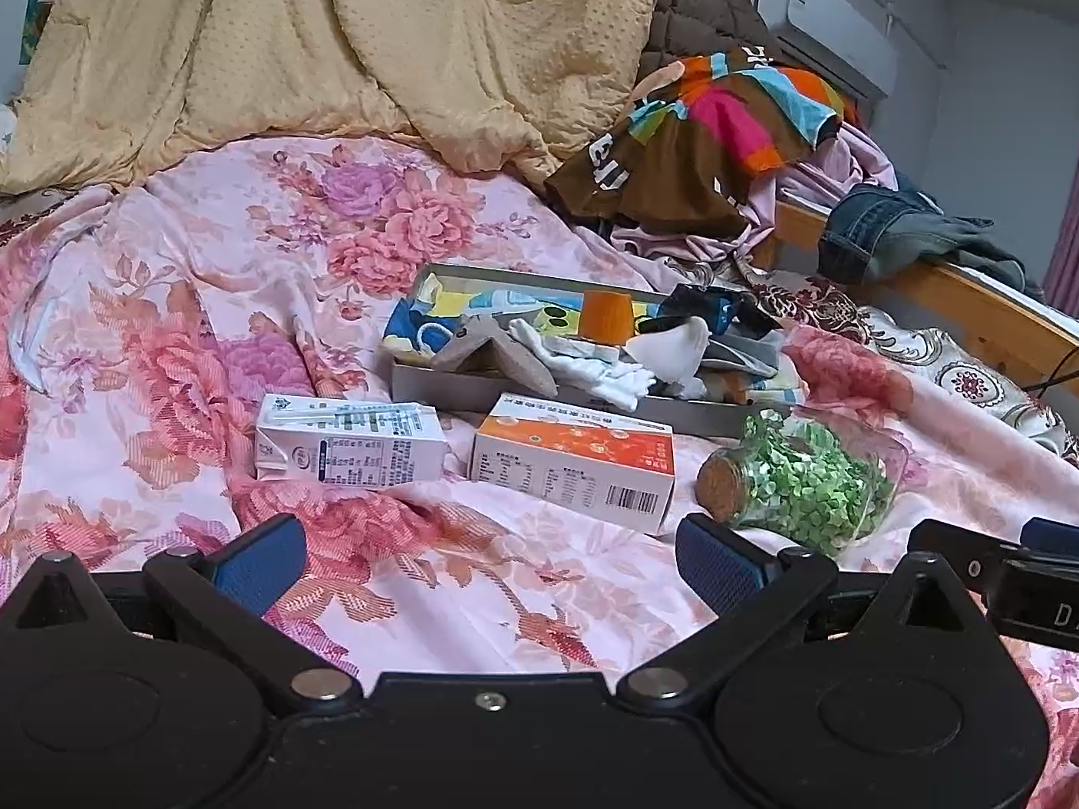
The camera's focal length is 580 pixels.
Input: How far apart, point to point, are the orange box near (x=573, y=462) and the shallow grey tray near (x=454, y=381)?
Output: 13.2 cm
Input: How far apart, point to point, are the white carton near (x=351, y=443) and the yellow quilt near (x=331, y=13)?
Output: 94.7 cm
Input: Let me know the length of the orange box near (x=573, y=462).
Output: 12.7 cm
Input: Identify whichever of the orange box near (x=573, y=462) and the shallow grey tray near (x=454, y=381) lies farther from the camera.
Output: The shallow grey tray
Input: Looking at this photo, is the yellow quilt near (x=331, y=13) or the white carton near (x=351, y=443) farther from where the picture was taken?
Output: The yellow quilt
